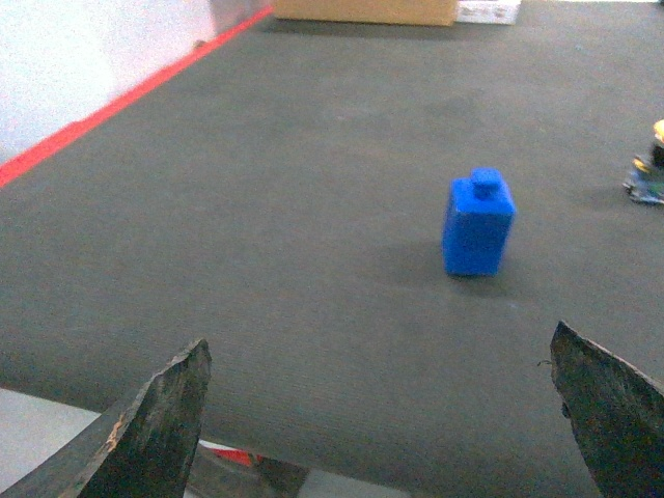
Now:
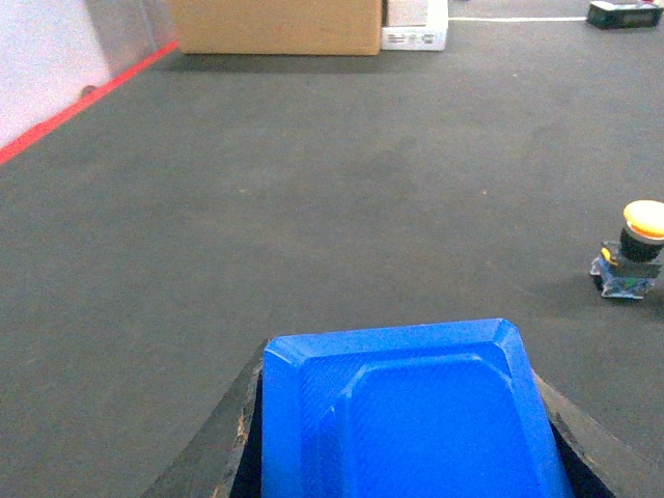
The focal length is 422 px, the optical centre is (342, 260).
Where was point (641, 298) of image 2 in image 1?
[663, 202]
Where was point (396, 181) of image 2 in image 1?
[467, 118]
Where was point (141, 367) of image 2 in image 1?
[280, 216]
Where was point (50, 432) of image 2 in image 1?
[224, 244]
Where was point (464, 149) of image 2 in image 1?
[526, 100]
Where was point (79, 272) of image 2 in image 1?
[223, 162]
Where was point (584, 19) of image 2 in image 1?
[657, 1]
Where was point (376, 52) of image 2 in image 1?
[450, 23]
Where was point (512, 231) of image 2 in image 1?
[562, 156]
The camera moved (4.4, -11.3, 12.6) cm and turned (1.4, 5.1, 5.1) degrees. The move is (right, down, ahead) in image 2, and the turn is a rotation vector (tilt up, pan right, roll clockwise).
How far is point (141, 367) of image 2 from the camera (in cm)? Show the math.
Same point in image 1: (280, 216)
Lens distortion: small
Without the rotation = (280, 216) rotated by (-1.4, -5.1, -5.1) degrees = (238, 233)
Shift in y = 233 - 367 = -134 px
Pixels from centre = 233 - 260 = -27 px
Depth = (focal length × move down - pixels from centre × move ahead) / shift = (422 × (-11.3) - (-27) × 12.6) / (-134) = (-4768.6 - (-340.2)) / (-134) = -4428.4 / (-134) = 33.0 cm
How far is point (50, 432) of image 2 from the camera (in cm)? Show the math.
Same point in image 1: (224, 244)
Lens distortion: small
Without the rotation = (224, 244) rotated by (-1.4, -5.1, -5.1) degrees = (182, 267)
Shift in y = 267 - 432 = -165 px
Pixels from centre = 267 - 260 = 7 px
Depth = (focal length × move down - pixels from centre × move ahead) / shift = (422 × (-11.3) - 7 × 12.6) / (-165) = (-4768.6 - 88.2) / (-165) = -4856.8 / (-165) = 29.4 cm
